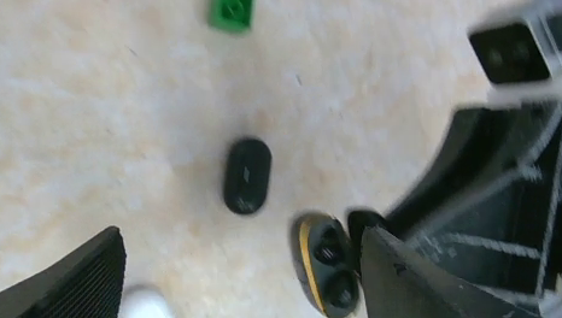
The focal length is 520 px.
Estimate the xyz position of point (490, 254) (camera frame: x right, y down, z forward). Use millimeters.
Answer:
(100, 46, 257)

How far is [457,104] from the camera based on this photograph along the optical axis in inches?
23.55

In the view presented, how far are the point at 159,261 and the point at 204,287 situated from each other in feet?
0.148

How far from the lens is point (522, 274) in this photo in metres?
0.257

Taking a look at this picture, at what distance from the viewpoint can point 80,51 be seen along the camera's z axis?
0.391 metres

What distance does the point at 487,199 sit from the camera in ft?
0.844

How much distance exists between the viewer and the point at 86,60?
39.3 centimetres

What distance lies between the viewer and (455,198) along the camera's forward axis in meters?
0.252

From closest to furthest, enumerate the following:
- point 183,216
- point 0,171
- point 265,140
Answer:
1. point 0,171
2. point 183,216
3. point 265,140

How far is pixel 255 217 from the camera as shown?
45.8 centimetres

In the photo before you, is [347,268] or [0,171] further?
[0,171]

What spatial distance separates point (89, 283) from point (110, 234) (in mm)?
28

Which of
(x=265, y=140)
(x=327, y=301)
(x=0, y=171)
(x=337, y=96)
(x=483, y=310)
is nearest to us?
(x=483, y=310)

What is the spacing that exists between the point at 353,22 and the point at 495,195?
313 mm

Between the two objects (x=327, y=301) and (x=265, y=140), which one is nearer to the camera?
(x=327, y=301)

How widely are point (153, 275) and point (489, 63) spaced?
0.284 metres

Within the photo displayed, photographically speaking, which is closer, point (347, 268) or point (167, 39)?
point (347, 268)

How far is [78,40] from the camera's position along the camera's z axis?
39.1 cm

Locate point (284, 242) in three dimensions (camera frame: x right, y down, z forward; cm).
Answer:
(0.2, 7.6, 47.1)

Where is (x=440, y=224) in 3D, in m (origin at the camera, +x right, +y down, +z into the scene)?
(0.073, 0.030, 0.244)

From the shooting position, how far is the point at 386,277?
12.4 cm

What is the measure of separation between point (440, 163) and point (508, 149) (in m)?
0.038
